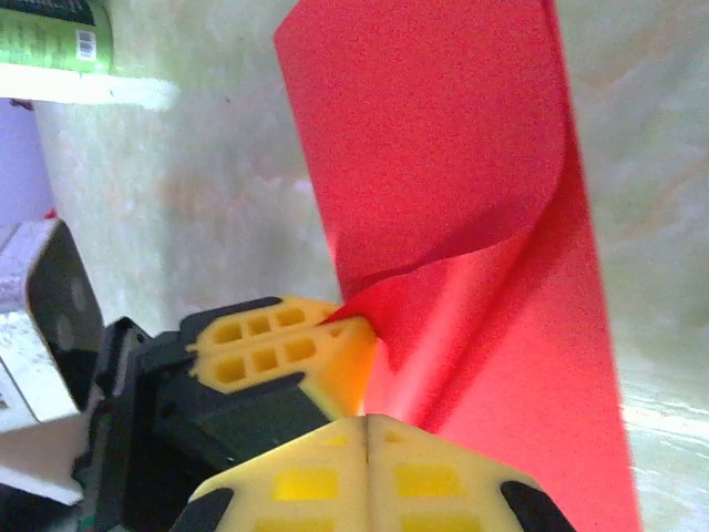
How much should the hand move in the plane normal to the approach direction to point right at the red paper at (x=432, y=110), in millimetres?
Right: 22 mm and up: 60 mm
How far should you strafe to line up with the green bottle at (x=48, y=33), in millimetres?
Left: 211 mm
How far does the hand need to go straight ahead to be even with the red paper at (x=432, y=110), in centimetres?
7.4 cm
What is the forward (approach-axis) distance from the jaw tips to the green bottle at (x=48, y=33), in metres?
0.258 m
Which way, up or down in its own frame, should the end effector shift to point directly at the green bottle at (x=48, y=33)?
Up
